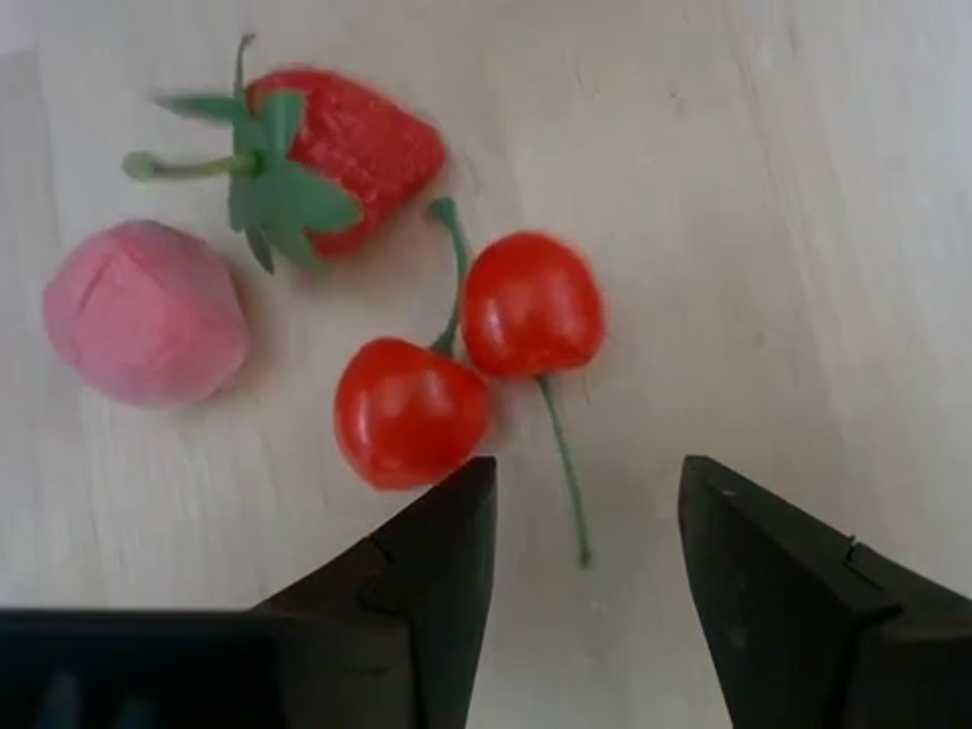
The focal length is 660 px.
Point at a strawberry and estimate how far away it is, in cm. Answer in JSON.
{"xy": [329, 148], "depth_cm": 10.2}
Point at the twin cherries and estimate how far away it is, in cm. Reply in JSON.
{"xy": [412, 416], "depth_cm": 10.3}
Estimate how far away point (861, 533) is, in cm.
11.3
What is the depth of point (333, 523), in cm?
12.1
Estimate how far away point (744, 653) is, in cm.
8.0
